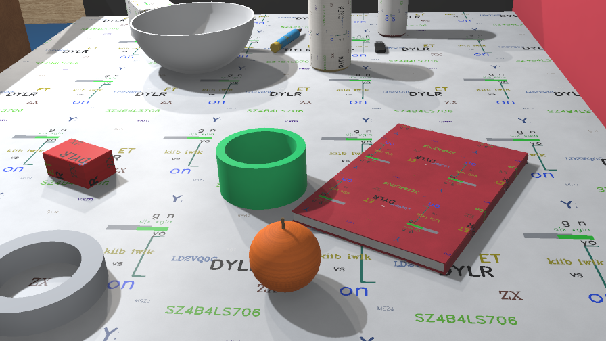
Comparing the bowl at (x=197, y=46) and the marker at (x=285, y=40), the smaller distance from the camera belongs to the bowl.
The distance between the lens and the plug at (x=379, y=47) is 41.5 inches.
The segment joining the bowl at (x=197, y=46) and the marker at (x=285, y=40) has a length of 8.4 inches.
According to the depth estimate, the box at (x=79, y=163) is 26.5 inches from the camera.
